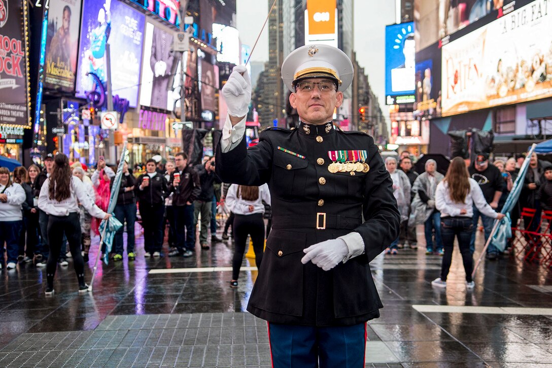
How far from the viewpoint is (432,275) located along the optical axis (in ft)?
27.9

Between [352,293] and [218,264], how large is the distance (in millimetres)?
7419

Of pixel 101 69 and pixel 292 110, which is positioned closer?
pixel 292 110

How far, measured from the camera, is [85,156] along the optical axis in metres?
43.2

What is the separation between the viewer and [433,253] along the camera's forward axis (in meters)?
10.8

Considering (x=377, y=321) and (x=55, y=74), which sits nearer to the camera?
(x=377, y=321)

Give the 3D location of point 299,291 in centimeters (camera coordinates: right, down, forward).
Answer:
(11, 53, 247)

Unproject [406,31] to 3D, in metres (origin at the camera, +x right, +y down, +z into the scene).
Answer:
(11.31, -13.27, 43.41)

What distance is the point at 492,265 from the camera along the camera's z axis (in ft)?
31.1

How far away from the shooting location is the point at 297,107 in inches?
109

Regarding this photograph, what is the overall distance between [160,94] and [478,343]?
5980 cm

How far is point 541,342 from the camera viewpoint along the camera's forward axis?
518 cm

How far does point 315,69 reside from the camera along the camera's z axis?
2.59m

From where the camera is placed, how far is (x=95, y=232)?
10.2m

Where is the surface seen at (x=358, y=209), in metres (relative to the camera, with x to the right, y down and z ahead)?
(0.44, 0.13, 2.62)

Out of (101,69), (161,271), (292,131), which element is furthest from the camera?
(101,69)

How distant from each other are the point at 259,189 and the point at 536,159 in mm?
7092

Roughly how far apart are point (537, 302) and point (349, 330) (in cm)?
545

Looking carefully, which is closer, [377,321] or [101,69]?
[377,321]

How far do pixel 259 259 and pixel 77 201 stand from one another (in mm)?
2897

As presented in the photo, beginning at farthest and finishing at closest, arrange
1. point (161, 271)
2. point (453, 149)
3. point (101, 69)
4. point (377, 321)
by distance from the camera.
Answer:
point (101, 69), point (453, 149), point (161, 271), point (377, 321)

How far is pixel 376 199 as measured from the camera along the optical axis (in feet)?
8.39

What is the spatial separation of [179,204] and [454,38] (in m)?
41.9
